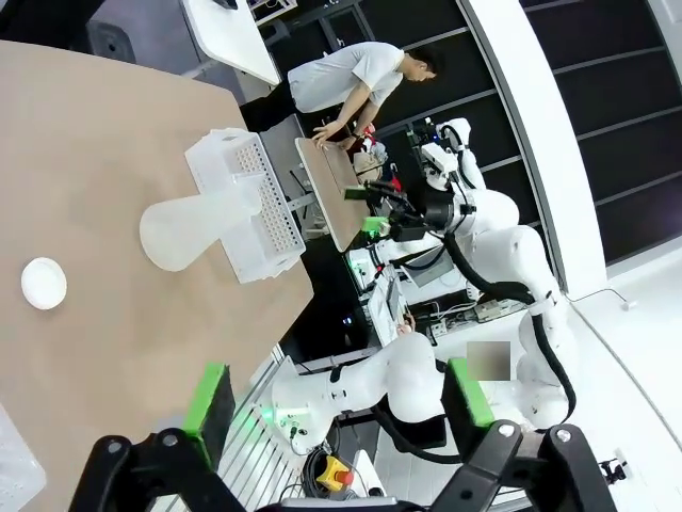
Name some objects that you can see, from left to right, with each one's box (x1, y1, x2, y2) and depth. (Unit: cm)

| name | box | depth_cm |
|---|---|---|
| small wooden table | [0, 42, 312, 511] | 42.4 |
| white round lid | [21, 257, 67, 309] | 31.1 |
| white plastic cup | [140, 173, 265, 272] | 48.5 |
| white table | [182, 0, 280, 85] | 104.8 |
| white plastic basket | [185, 128, 305, 283] | 86.1 |
| small wooden table | [295, 139, 372, 252] | 209.8 |
| red emergency stop button | [335, 471, 354, 485] | 90.3 |

